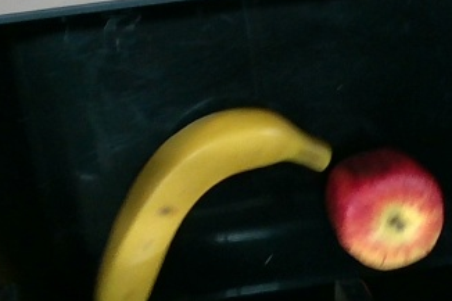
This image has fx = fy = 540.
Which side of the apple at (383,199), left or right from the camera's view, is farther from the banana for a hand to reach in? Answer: Right
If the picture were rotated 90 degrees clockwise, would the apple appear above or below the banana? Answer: Below
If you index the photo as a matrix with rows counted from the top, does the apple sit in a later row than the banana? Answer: Yes
